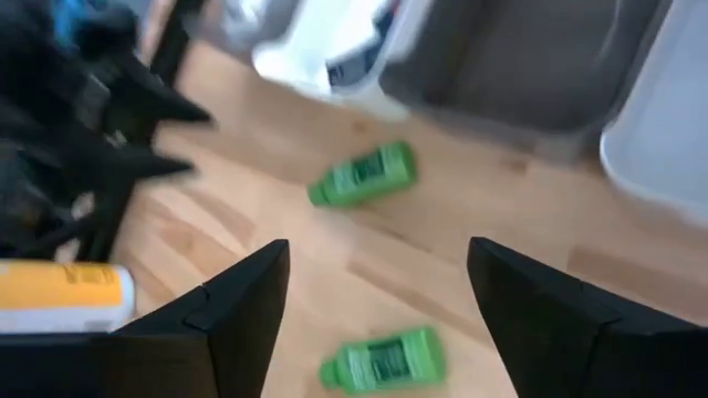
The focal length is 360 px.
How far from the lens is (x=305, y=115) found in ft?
1.278

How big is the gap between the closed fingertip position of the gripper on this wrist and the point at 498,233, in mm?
178

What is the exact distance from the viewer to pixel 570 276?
0.254 ft

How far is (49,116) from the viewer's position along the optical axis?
22.2 centimetres

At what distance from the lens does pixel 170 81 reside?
0.553m

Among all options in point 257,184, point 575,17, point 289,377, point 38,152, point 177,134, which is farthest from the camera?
point 177,134

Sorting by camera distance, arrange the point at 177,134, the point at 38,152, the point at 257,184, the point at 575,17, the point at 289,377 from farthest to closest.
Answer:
1. the point at 177,134
2. the point at 257,184
3. the point at 289,377
4. the point at 575,17
5. the point at 38,152

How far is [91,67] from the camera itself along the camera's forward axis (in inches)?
9.80

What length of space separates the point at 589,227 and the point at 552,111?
0.085m

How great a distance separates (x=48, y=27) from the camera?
211 mm

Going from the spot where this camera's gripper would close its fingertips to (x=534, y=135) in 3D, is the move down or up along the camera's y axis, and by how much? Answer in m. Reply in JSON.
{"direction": "up", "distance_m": 0.051}

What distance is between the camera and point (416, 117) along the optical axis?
315 mm

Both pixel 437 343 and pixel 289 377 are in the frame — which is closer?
pixel 437 343

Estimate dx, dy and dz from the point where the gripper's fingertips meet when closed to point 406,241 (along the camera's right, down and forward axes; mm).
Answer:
(35, 17, 187)

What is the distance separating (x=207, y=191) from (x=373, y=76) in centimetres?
29.9

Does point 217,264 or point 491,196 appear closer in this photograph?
point 491,196

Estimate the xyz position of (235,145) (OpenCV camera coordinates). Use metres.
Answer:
(-0.143, -0.065, 0.446)

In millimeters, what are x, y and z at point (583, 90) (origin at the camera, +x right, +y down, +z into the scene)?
(161, -75, 247)

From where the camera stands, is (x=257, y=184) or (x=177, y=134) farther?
(x=177, y=134)

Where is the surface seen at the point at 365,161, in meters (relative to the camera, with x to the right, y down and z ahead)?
(0.012, -0.030, 0.301)

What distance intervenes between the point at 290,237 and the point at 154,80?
0.600ft

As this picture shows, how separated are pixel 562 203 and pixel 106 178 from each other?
0.306 m

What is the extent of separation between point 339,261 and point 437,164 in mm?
123

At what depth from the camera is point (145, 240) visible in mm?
514

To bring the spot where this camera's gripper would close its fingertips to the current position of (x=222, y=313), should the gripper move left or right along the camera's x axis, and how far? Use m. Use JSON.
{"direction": "left", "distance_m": 0.033}

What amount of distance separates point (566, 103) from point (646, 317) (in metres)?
0.233

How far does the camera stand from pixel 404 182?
0.291m
